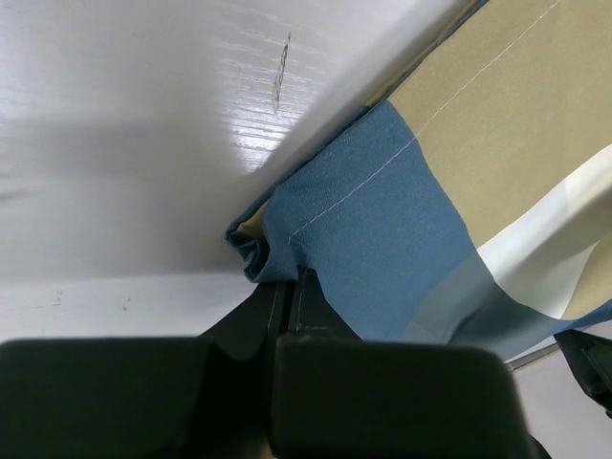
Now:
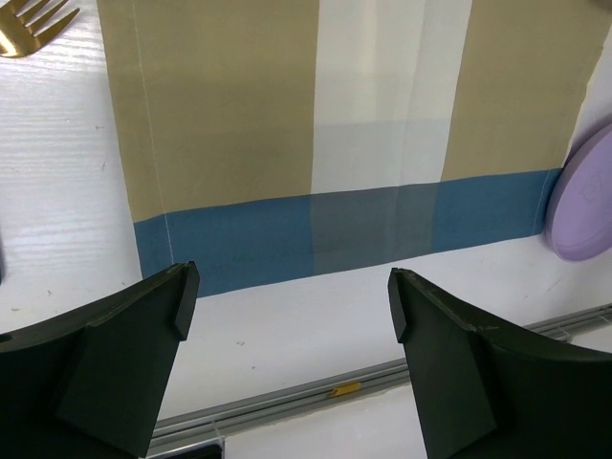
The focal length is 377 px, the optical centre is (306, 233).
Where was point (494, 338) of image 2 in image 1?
on the gripper
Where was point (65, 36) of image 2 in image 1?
out of view
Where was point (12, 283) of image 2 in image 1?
out of view
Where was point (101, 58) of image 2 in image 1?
out of view
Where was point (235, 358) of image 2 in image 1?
out of view
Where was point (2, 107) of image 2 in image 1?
out of view
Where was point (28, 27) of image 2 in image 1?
out of view
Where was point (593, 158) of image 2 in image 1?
out of view
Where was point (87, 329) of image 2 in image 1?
on the gripper
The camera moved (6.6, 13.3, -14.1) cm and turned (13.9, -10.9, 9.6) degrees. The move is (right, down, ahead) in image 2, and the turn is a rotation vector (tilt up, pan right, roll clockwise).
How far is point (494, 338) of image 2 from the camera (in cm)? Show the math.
In image 1: it moves with the camera, so can't triangulate
Estimated depth ~ 7.9 cm
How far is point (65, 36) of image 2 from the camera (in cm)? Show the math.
In image 1: out of view, so can't triangulate
Estimated depth ~ 22.0 cm
